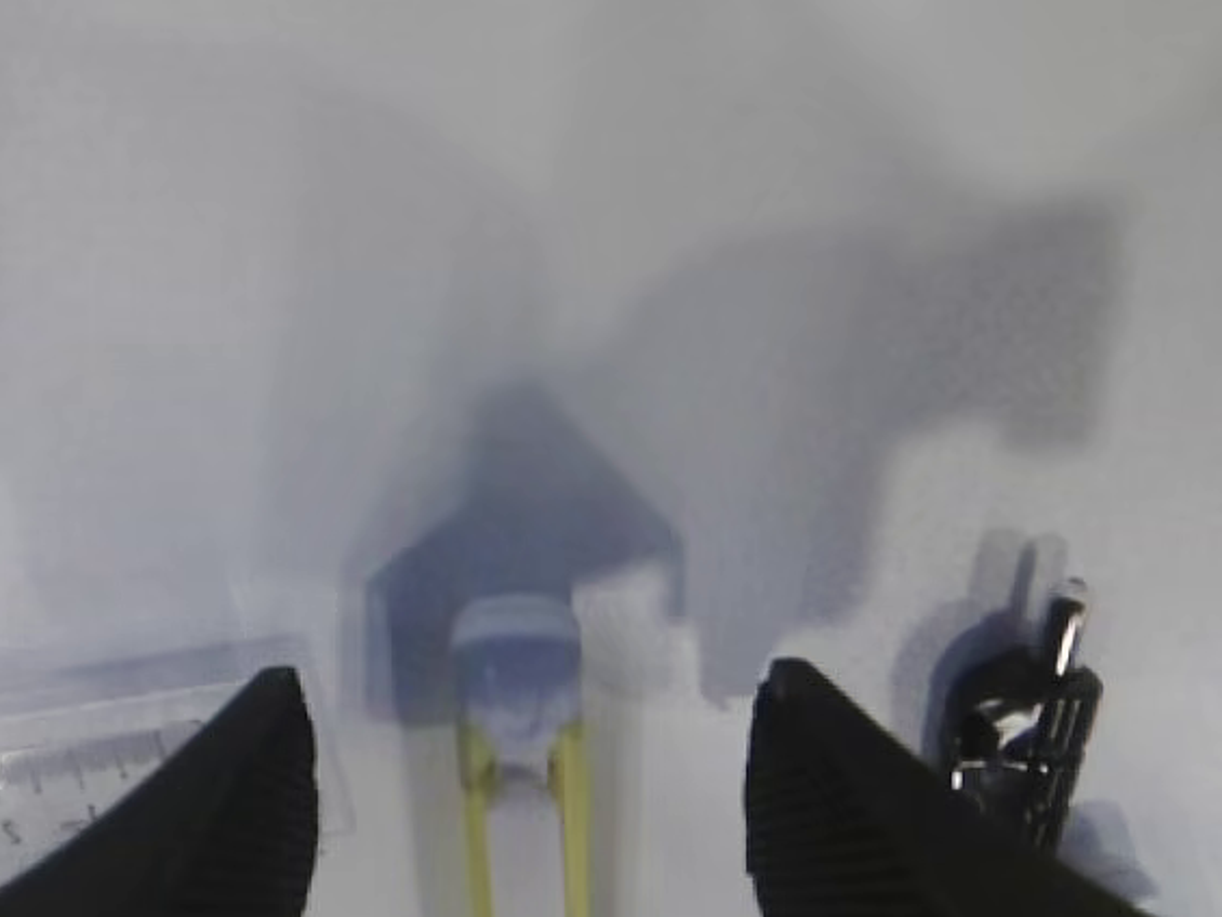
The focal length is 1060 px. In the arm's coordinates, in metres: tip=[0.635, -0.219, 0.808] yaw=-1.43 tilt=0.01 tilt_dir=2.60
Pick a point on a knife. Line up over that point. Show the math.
Knife: pixel (526, 861)
Where the gripper would land: (523, 695)
Gap right in the picture ≈ 0.000 m
Gap up in the picture ≈ -0.021 m
Picture right, in the arm's axes = (cos(yaw), sin(yaw)) = (cos(-1.43), sin(-1.43)) = (0.140, -0.990)
Picture up, in the arm's axes = (-sin(yaw), cos(yaw)) = (0.990, 0.140)
Move = gap right × picture right + gap up × picture up = 0.000 × (0.140, -0.990) + (-0.021) × (0.990, 0.140) = (-0.021, -0.003) m
Target = tip + move = (0.635, -0.219) + (-0.021, -0.003) = (0.614, -0.222) m
Length of the move = √((-0.021)² + (-0.003)²) = 0.021 m
Already lined up (within 0.02 m)? 0.021 ≥ 0.02, so no
